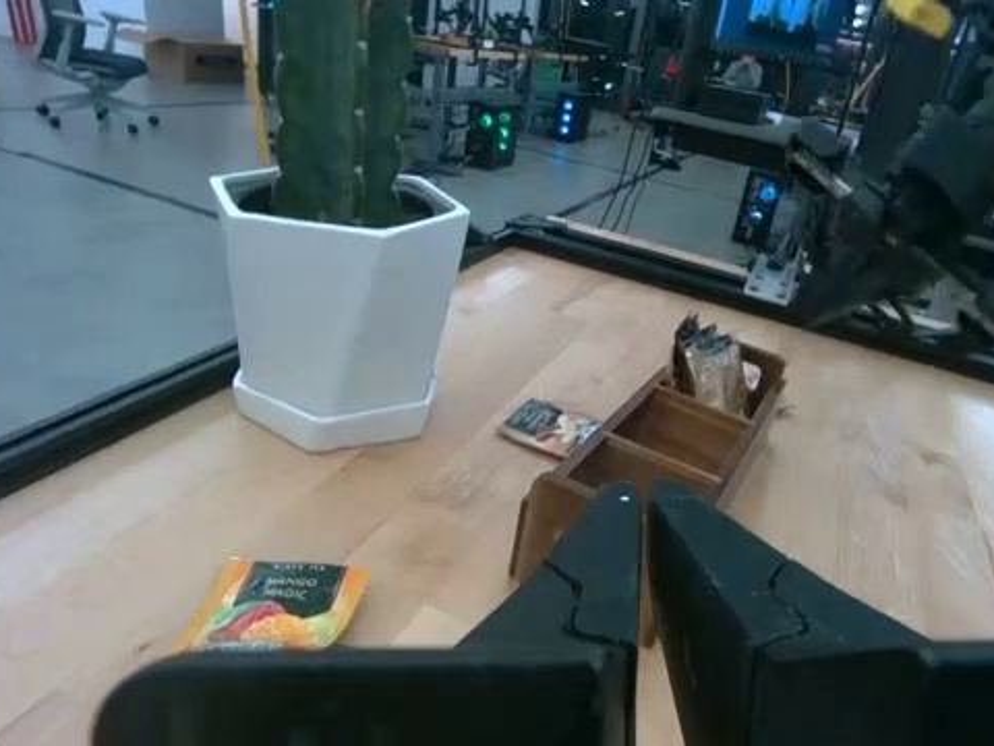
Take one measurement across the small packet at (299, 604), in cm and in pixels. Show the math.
Real span ≈ 6.3 cm
Opposite edges: (206, 604), (357, 604)
Span in pixels = 357 − 206 = 151 px
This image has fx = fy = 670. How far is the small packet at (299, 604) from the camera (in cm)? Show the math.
Depth = focal length × real span / span in pixels = 670 × 6.3 / 151 = 28.0 cm
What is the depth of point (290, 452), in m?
0.388
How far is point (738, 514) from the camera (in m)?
0.412
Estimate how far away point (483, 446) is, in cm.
43.0
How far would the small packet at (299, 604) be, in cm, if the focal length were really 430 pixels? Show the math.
Depth = focal length × real span / span in pixels = 430 × 6.3 / 151 = 17.9 cm
